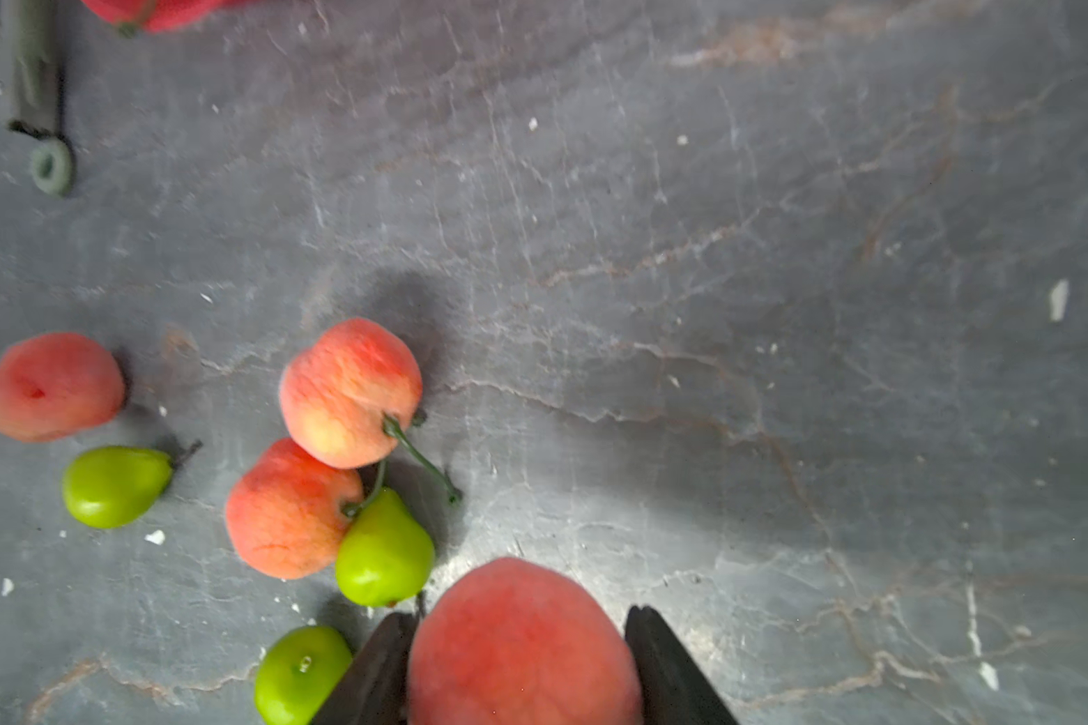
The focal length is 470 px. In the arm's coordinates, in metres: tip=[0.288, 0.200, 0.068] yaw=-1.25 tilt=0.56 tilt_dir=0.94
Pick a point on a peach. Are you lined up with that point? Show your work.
Peach: at (523, 671)
Where the gripper would land: (514, 634)
Offset right in the image ≈ 0.010 m
Offset up in the image ≈ 0.007 m (measured parallel to the ground, though from here the point appears below the landing spot)
Image right, in the arm's axes = (cos(yaw), sin(yaw)) = (cos(-1.25), sin(-1.25)) = (0.315, -0.949)
Image up, in the arm's axes = (-sin(yaw), cos(yaw)) = (0.949, 0.315)
Move = offset right · image right + offset up · image up = 0.010 · (0.315, -0.949) + 0.007 · (0.949, 0.315) = (0.010, -0.007) m
Target = tip + move = (0.288, 0.200) + (0.010, -0.007) = (0.298, 0.193) m
Length of the move = √(0.010² + (-0.007)²) = 0.012 m
Lined up (within 0.02 m)? 0.012 < 0.02, so yes
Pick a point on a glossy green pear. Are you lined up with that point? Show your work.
Glossy green pear: at (383, 567)
Where the gripper would land: (514, 634)
Offset right in the image ≈ -0.054 m
Offset up in the image ≈ -0.008 m (measured parallel to the ground, though from here the point appears above the landing spot)
Image right, in the arm's axes = (cos(yaw), sin(yaw)) = (cos(-1.25), sin(-1.25)) = (0.315, -0.949)
Image up, in the arm's axes = (-sin(yaw), cos(yaw)) = (0.949, 0.315)
Move = offset right · image right + offset up · image up = -0.054 · (0.315, -0.949) + (-0.008) · (0.949, 0.315) = (-0.025, 0.049) m
Target = tip + move = (0.288, 0.200) + (-0.025, 0.049) = (0.263, 0.249) m
Length of the move = √((-0.025)² + 0.049²) = 0.055 m
Lined up (within 0.02 m)? 0.055 ≥ 0.02, so no
